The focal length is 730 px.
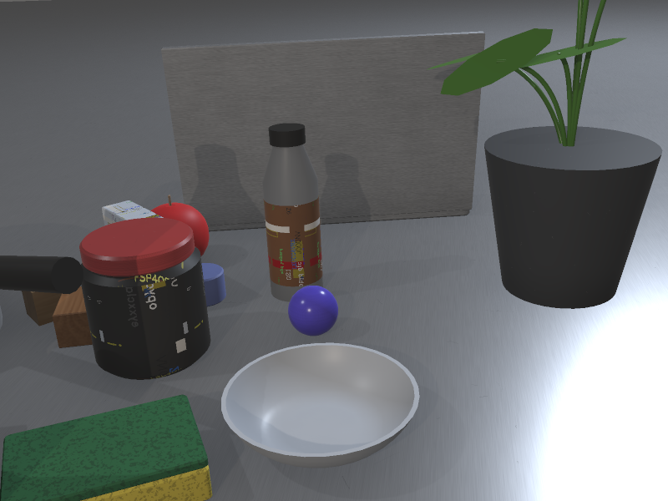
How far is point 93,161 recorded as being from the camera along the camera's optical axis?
1.088 m

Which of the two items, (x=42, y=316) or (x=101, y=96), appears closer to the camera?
(x=42, y=316)

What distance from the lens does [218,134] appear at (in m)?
0.743

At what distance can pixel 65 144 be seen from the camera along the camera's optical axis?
47.08 inches

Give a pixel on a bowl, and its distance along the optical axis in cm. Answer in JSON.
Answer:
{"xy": [320, 403], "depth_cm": 48.6}

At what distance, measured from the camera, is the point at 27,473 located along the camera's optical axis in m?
0.394

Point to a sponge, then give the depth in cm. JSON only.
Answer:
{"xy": [110, 457], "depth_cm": 40.3}

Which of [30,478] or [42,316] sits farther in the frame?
[42,316]

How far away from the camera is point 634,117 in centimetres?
121.4

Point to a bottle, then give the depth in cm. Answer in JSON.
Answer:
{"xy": [291, 213], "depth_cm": 60.3}

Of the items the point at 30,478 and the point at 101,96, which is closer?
the point at 30,478

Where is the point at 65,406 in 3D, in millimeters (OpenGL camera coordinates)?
(-185, -107, -502)

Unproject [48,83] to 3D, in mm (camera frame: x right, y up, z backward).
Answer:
(-696, 407, -1771)

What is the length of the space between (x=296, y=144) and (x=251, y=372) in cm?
20.1

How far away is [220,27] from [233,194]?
222.4 cm

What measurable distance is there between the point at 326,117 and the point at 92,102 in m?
0.940

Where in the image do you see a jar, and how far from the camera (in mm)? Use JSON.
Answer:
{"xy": [144, 297], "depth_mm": 499}

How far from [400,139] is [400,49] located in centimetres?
9.4

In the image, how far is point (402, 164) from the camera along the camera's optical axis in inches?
30.56

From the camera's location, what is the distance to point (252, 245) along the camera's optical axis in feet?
2.494

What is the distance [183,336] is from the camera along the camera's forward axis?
1.719 ft
